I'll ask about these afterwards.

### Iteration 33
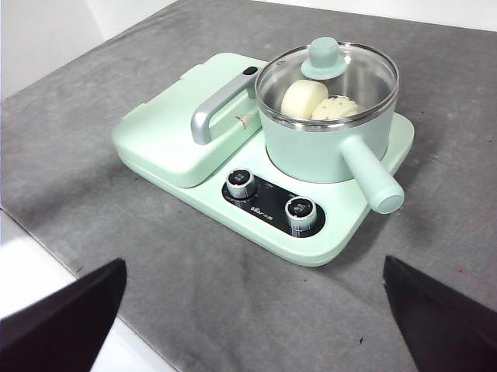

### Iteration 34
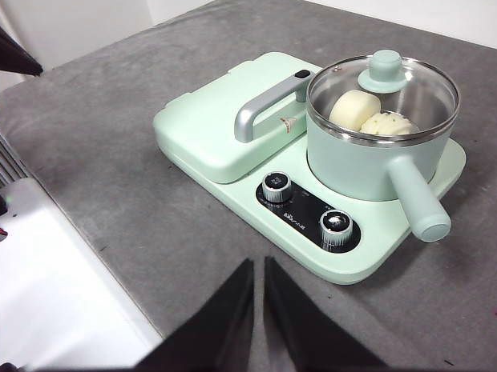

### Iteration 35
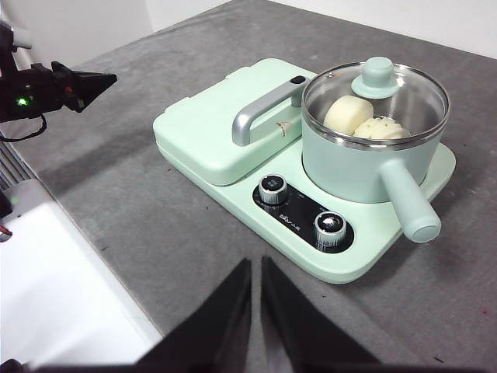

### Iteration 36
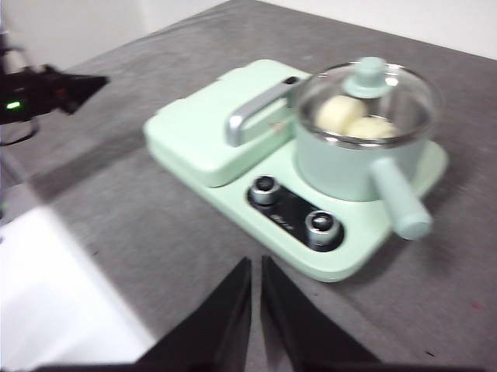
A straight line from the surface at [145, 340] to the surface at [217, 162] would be 0.21 metres long.
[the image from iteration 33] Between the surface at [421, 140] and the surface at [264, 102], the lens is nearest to the surface at [264, 102].
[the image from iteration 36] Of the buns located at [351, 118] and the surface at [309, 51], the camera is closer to the buns located at [351, 118].
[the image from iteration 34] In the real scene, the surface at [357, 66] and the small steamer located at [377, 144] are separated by 0.12 metres, point to point.
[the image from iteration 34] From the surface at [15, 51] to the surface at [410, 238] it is 0.46 metres.
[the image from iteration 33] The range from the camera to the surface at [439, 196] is 0.44 metres.
